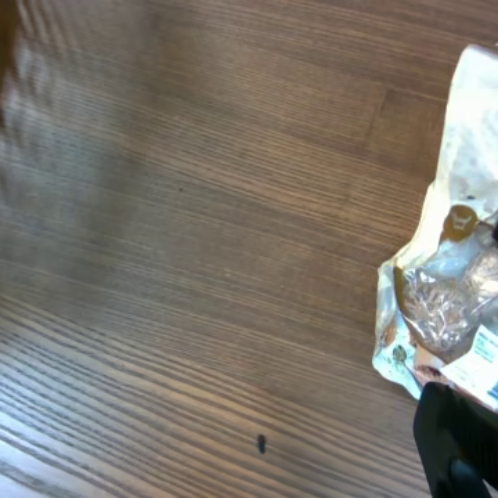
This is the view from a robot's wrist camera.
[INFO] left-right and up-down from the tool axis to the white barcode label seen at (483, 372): 182 mm right / 120 mm down
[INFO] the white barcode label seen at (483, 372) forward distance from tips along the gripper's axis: 146 mm
